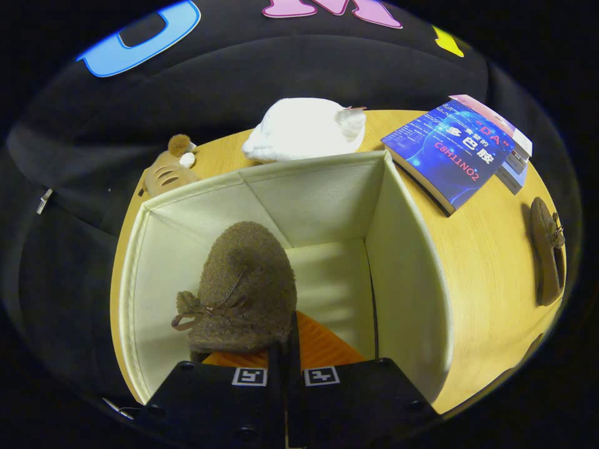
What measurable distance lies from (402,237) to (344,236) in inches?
4.97

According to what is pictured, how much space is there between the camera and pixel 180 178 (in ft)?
1.114

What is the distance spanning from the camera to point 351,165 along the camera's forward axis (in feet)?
0.414

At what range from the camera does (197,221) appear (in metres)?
0.172

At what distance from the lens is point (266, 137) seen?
24.1 cm

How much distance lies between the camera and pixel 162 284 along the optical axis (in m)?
0.135

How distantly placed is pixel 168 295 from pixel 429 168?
1.202 feet

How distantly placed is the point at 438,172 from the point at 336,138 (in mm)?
162

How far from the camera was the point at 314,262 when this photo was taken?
254 millimetres

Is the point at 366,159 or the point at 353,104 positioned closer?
the point at 366,159

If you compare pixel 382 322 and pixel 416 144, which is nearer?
pixel 382 322

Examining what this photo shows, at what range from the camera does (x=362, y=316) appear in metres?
0.205

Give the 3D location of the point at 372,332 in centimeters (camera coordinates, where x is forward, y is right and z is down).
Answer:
(19.1, 8.6, 13.8)

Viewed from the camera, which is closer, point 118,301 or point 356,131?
point 356,131

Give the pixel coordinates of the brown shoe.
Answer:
(243, 290)

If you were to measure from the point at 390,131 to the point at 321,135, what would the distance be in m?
0.232

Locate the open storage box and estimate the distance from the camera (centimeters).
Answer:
(411, 262), 10.7 centimeters

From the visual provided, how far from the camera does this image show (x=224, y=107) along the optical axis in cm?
41.2

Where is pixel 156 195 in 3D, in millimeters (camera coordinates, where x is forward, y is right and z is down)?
(330, -281, -70)
